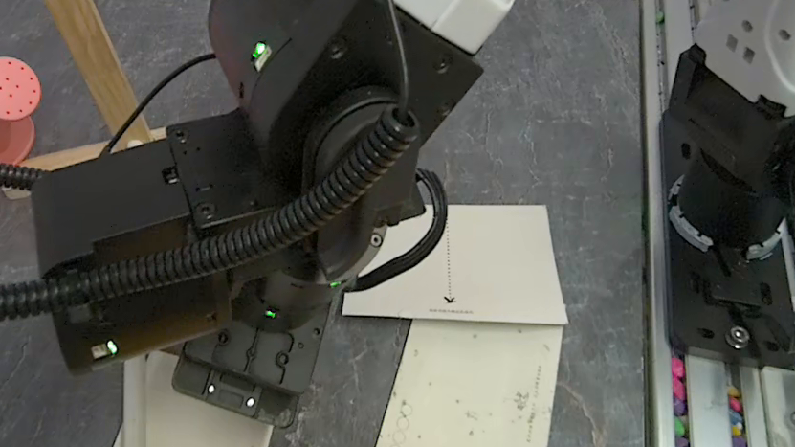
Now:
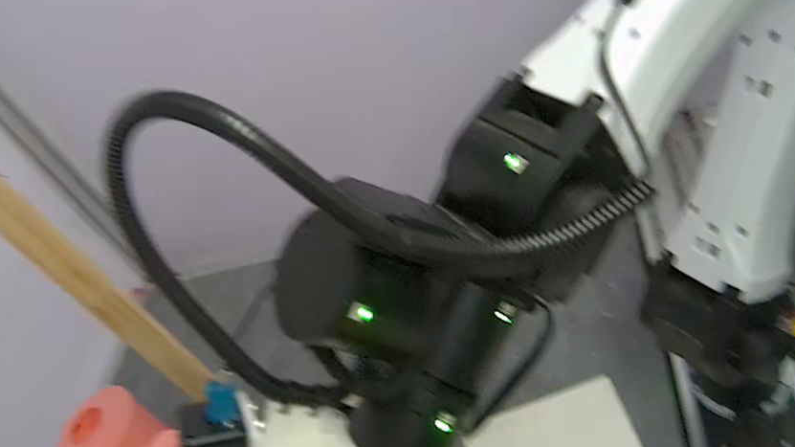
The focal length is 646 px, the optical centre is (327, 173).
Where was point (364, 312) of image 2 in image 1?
moved
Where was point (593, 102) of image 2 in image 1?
moved
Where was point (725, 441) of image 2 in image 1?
[694, 272]
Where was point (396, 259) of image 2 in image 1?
moved
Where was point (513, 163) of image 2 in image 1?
moved
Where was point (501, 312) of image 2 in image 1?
moved
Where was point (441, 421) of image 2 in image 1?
moved
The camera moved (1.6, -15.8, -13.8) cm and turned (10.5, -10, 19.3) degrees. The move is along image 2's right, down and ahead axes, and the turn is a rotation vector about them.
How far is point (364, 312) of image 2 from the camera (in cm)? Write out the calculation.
In image 1: it moved, so can't triangulate
Depth by eye ≈ 25.7 cm
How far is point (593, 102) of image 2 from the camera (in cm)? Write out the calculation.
In image 1: it moved, so can't triangulate
Depth by eye ≈ 28.1 cm
